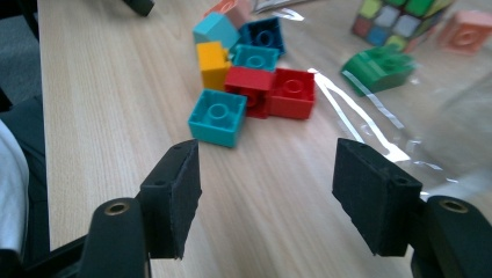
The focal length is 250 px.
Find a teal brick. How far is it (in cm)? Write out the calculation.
Location: (218, 117)
Edge pixels: (210, 143), (223, 91)
Size in the image = √((223 - 210)² + (143 - 91)²) = 54 px
Real size ≈ 3.7 cm
Depth = focal length · real size / size in the image = 250 · 3.7 / 54 = 17.1 cm
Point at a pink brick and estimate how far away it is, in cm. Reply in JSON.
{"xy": [467, 31], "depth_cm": 22.1}
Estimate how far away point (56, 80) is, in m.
0.217
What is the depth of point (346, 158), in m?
0.092
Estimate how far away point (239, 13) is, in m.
0.222
